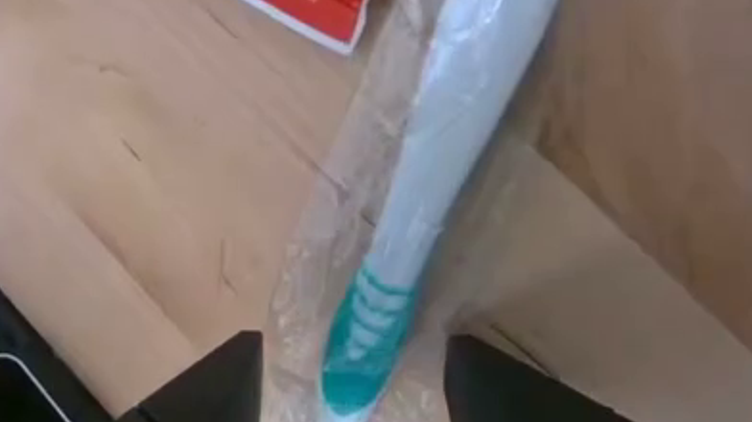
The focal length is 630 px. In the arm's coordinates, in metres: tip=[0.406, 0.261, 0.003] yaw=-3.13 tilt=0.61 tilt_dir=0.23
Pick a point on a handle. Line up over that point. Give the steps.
Handle: at (415, 265)
Spot straight below the gripper: (370, 355)
Error right in the image ≈ 0.007 m
Error up in the image ≈ 0.020 m
Image right, in the arm's axes = (cos(yaw), sin(yaw)) = (cos(-3.13), sin(-3.13)) = (-1.000, -0.012)
Image up, in the arm's axes = (-sin(yaw), cos(yaw)) = (0.012, -1.000)
Move = error right × image right + error up × image up = 0.007 × (-1.000, -0.012) + 0.020 × (0.012, -1.000) = (-0.007, -0.020) m
New position = tip + move = (0.406, 0.261) + (-0.007, -0.020) = (0.399, 0.241) m
Distance to move = √((-0.007)² + (-0.020)²) = 0.021 m
Lined up before moving (within 0.02 m)? 0.021 ≥ 0.02, so no
